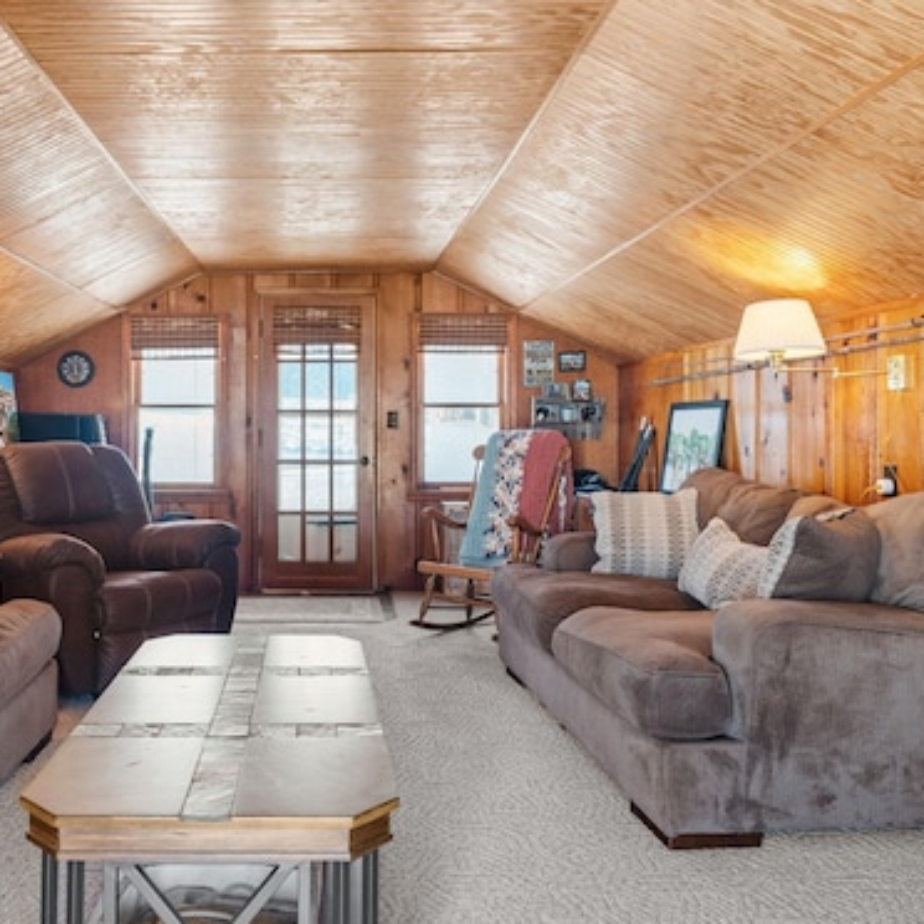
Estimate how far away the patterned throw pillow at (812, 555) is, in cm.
290.4
